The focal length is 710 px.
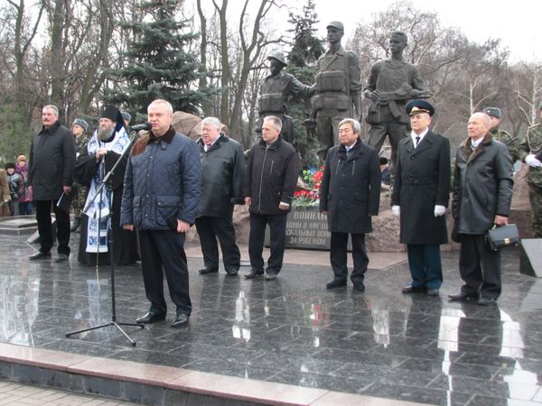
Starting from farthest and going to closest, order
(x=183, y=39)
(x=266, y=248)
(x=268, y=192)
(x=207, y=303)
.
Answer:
(x=183, y=39)
(x=266, y=248)
(x=268, y=192)
(x=207, y=303)

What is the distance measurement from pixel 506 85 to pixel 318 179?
1716 inches

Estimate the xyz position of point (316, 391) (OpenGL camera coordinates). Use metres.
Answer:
(0.28, -1.18, -4.45)

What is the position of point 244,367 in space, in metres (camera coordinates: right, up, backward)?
(-0.19, -1.16, -5.03)

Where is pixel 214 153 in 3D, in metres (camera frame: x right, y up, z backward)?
(-0.71, 0.62, -8.90)

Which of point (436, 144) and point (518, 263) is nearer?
point (436, 144)

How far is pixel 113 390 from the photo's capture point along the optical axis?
4.91m

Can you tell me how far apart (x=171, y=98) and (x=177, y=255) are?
13090mm

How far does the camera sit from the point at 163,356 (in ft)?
17.5

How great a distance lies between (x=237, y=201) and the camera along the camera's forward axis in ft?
29.2

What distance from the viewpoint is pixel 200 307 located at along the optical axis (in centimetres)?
703

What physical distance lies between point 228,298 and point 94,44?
24.6 m

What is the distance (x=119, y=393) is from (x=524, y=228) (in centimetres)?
813

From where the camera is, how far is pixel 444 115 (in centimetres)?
5074

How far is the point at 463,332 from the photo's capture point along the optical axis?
5976 mm

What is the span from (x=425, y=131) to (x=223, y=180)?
2645mm

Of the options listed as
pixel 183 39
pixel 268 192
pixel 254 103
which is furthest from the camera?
pixel 254 103

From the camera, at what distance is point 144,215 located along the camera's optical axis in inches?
237

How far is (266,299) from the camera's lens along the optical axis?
7406 millimetres

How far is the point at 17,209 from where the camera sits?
18.8 metres

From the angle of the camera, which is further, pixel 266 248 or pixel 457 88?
pixel 457 88

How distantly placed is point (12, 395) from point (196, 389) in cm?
142

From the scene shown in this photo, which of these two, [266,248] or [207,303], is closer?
[207,303]
